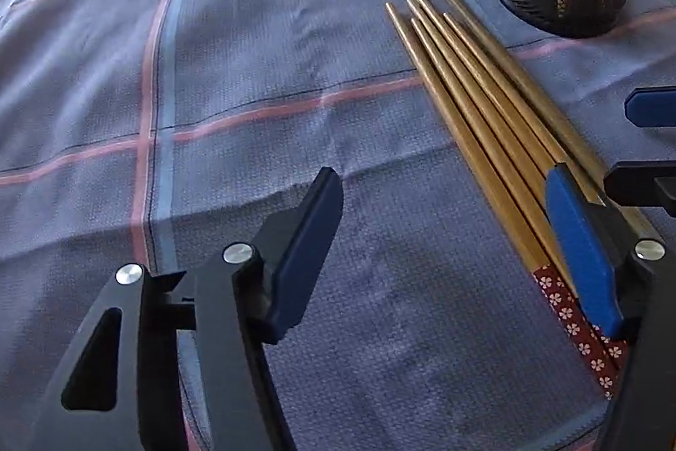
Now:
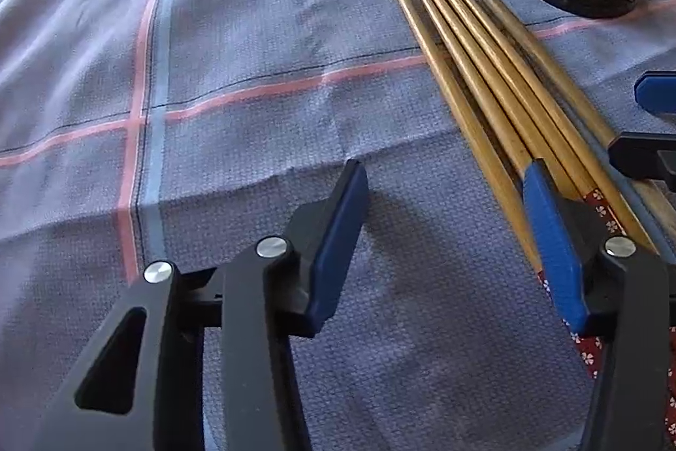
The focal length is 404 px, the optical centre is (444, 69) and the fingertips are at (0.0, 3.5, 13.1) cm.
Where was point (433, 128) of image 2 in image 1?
[425, 145]
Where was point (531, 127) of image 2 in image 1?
[515, 143]
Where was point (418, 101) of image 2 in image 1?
[410, 121]
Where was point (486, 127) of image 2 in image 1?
[475, 141]
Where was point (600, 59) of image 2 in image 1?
[582, 77]
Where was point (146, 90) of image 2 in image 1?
[154, 112]
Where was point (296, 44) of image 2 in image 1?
[296, 69]
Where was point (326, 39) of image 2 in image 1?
[324, 63]
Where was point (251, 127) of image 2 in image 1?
[256, 147]
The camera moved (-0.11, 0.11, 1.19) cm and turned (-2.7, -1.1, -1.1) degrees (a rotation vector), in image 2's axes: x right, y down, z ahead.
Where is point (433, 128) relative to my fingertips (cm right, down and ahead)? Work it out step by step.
Match in image 1: (425, 145)
Lens distortion: small
Without the rotation = (425, 145) rotated by (2.7, 1.1, 1.1) degrees = (432, 125)
Shift in y = 125 - 128 = -3 px, too small to triangulate
Depth: about 14.3 cm
Right of the camera = (x - centre x) * depth / focal length = (433 - 444) * 14.3 / 404 = -0.4 cm
Down from the camera = (y - centre y) * depth / focal length = (128 - 69) * 14.3 / 404 = 2.1 cm
Offset = (right, down, depth) - fingertips = (-0.4, 2.1, 14.3) - (0.0, 3.5, 13.1) = (-0.4, -1.4, 1.2) cm
If I closed now, would that point be between the fingertips? no
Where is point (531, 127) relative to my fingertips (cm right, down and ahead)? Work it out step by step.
Match in image 1: (515, 143)
Lens distortion: small
Without the rotation = (515, 143) rotated by (2.7, 1.1, 1.1) degrees = (521, 125)
Shift in x = 521 - 531 = -10 px
Pixels from centre = 521 - 444 = 77 px
Depth = (focal length * move right - pixels from centre * move ahead) / shift = (404 * (-0.11) - 77 * 1.19) / (-10) = (-44.44 - 91.63) / (-10) = -136.07 / (-10) = 13.6 cm
Right of the camera = (x - centre x) * depth / focal length = (531 - 444) * 13.6 / 404 = 2.9 cm
Down from the camera = (y - centre y) * depth / focal length = (127 - 69) * 13.6 / 404 = 2.0 cm
Offset = (right, down, depth) - fingertips = (2.9, 2.0, 13.6) - (0.0, 3.5, 13.1) = (2.9, -1.5, 0.5) cm
If I closed now, would that point be between the fingertips? maybe
